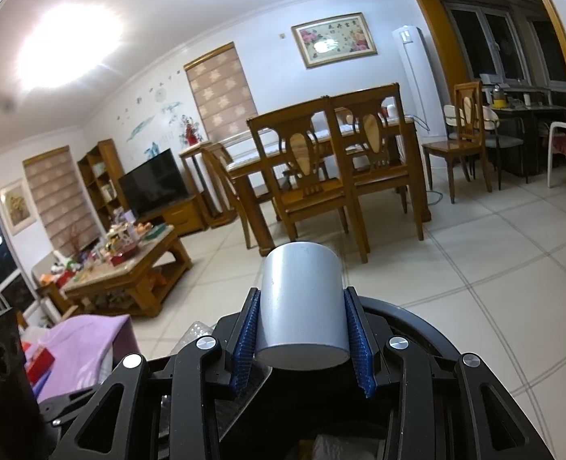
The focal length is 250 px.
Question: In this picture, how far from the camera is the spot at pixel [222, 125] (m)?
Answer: 3.321 m

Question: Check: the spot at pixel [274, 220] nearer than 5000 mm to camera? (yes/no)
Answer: Yes

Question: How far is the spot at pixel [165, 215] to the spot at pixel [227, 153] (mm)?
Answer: 1593 mm

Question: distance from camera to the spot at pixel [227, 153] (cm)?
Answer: 239.9 cm

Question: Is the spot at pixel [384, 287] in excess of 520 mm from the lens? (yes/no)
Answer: Yes

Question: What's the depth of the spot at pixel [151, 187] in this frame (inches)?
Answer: 134.6 in

